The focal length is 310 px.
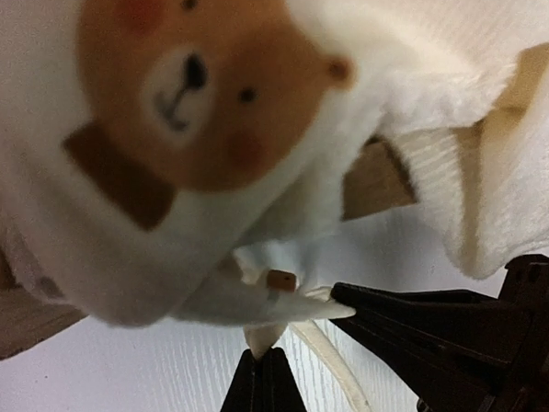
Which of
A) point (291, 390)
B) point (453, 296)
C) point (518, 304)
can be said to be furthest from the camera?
point (453, 296)

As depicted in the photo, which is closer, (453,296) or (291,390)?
(291,390)

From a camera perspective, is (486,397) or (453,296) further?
(453,296)

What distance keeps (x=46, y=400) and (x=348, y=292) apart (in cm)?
21.4

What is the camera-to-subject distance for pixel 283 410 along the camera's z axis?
61 millimetres

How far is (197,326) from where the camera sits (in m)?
0.164

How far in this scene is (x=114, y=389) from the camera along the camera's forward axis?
6.10 inches

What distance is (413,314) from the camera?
4.24 inches

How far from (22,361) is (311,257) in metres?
0.210

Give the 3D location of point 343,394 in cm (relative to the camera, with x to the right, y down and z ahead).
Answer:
(4.4, 11.9, 17.0)

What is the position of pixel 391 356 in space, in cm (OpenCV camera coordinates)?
(4.6, 5.9, 10.8)

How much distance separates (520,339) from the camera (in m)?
0.082

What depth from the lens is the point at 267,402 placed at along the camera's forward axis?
6.7 centimetres

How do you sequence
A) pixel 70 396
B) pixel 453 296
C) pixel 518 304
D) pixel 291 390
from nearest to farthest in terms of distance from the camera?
pixel 291 390, pixel 518 304, pixel 453 296, pixel 70 396

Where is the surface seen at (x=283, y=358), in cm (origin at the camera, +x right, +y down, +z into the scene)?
(0.3, 4.5, 8.5)

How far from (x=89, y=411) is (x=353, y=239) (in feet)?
0.674

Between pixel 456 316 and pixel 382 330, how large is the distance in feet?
0.098

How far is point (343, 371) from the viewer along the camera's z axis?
0.562ft

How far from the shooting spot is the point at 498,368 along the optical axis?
3.25 inches

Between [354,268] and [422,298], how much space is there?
0.051 metres

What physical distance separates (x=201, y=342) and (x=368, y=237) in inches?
4.48

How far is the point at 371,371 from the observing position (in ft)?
0.570

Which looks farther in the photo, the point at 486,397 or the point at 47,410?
the point at 47,410
